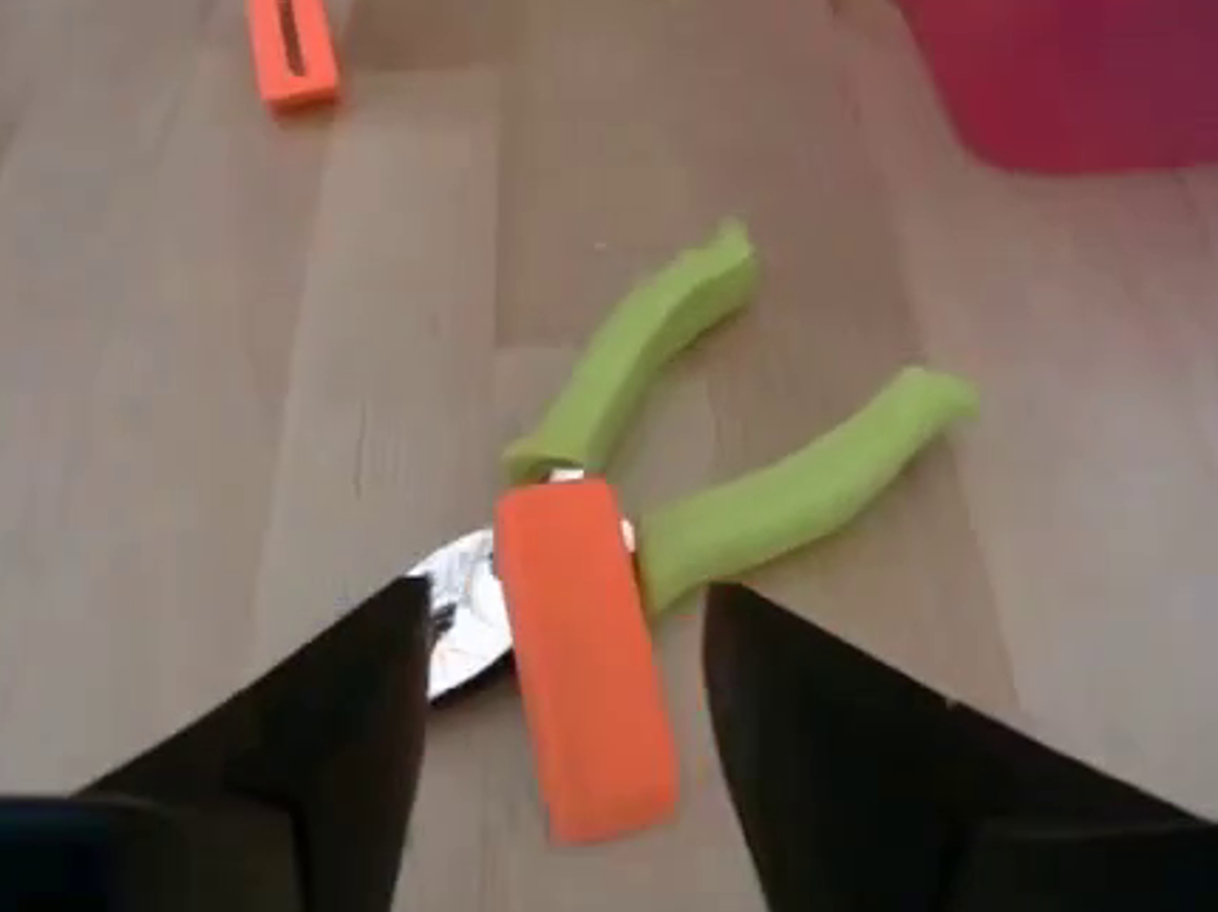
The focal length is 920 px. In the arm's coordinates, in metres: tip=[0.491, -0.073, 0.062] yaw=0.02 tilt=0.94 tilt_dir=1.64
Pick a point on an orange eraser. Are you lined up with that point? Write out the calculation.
Orange eraser: at (599, 723)
Going straight down, the gripper lands at: (562, 742)
Offset right in the image ~ 0.006 m
Offset up in the image ~ 0.003 m
Image right, in the arm's axes = (cos(yaw), sin(yaw)) = (cos(0.02), sin(0.02)) = (1.000, 0.020)
Image up, in the arm's axes = (-sin(yaw), cos(yaw)) = (-0.020, 1.000)
Move = offset right * image right + offset up * image up = 0.006 * (1.000, 0.020) + 0.003 * (-0.020, 1.000) = (0.006, 0.003) m
New position = tip + move = (0.491, -0.073) + (0.006, 0.003) = (0.497, -0.070) m
Length of the move = sqrt(0.006**2 + 0.003**2) = 0.007 m
Lined up (within 0.02 m)? 0.007 < 0.02, so yes
